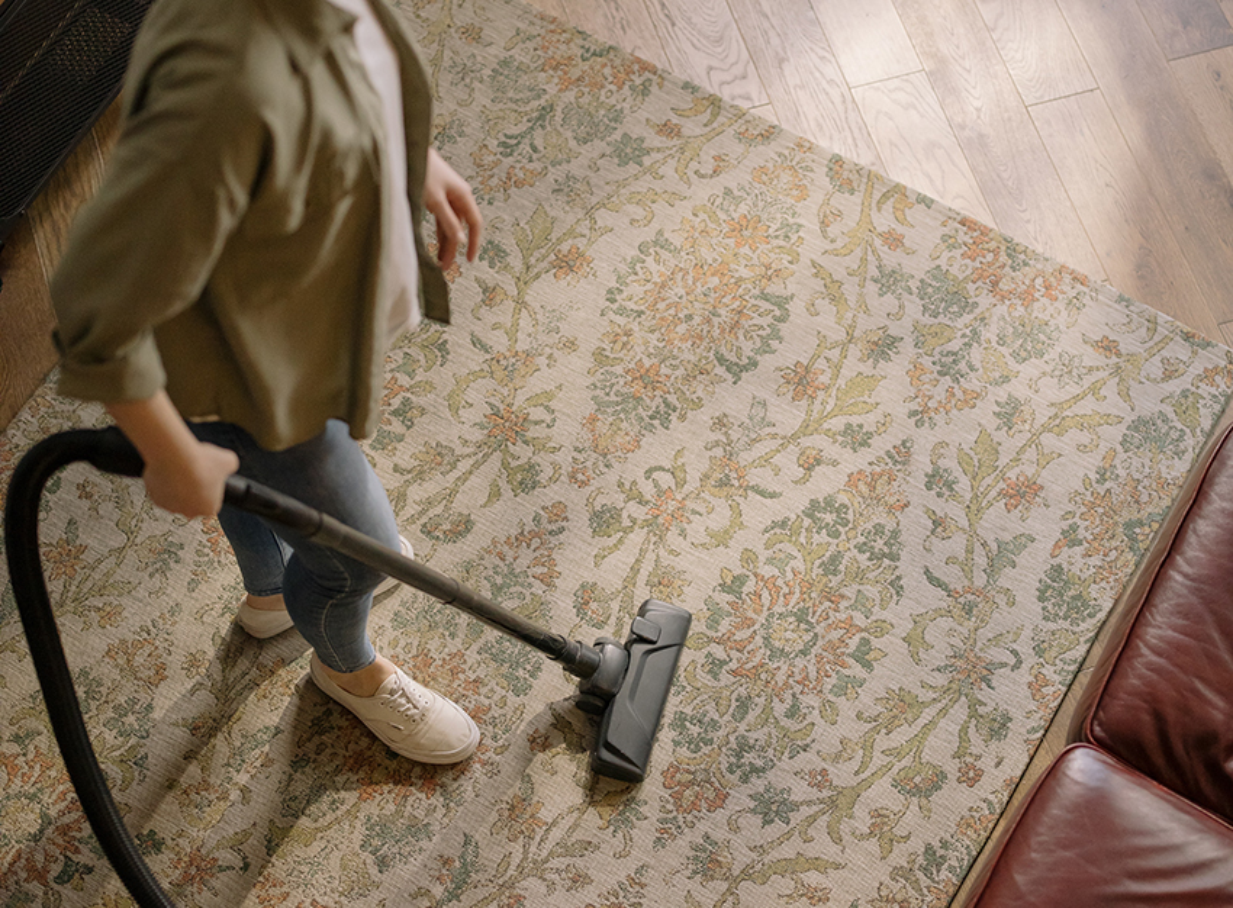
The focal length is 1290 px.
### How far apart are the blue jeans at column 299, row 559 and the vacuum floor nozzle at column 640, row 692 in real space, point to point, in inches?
23.6 in

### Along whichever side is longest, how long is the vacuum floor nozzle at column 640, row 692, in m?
0.268 m

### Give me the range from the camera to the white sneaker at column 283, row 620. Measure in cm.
191.1 cm

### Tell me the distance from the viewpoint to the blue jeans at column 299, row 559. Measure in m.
1.506 m

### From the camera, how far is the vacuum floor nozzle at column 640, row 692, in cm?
188.6 cm

